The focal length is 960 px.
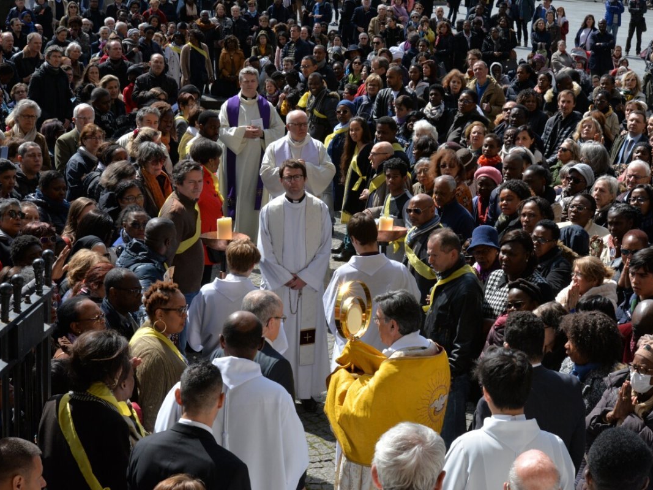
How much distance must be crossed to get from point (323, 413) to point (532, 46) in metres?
20.2

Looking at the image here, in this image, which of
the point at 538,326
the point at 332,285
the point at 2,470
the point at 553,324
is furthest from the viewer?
the point at 332,285

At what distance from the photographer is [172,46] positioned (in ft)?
59.4

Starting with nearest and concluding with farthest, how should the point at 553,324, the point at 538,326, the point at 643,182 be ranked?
the point at 538,326 → the point at 553,324 → the point at 643,182

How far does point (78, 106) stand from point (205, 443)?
7.57 meters

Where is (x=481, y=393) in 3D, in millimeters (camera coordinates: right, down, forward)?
(1230, 1174, 7594)

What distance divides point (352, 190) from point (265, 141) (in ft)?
4.37

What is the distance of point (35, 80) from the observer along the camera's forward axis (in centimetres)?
1383

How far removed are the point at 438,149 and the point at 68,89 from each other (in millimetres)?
6250

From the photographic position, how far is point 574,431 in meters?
4.93

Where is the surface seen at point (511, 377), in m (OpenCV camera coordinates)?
(0.84, 0.60, 4.35)

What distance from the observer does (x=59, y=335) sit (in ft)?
18.4

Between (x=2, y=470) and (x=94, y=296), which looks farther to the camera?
(x=94, y=296)

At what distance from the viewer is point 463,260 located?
6.52 m

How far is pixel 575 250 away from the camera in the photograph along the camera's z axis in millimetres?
8061

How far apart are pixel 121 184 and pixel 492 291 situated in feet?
11.1

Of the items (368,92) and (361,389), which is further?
(368,92)

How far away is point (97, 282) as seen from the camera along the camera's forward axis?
6.38m

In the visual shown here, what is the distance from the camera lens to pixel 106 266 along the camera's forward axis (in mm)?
6486

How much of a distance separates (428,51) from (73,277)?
13835 millimetres

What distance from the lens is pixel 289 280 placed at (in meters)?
7.97

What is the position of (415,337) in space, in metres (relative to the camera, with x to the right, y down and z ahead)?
(0.47, 0.49, 5.11)

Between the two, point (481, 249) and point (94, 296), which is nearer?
point (94, 296)
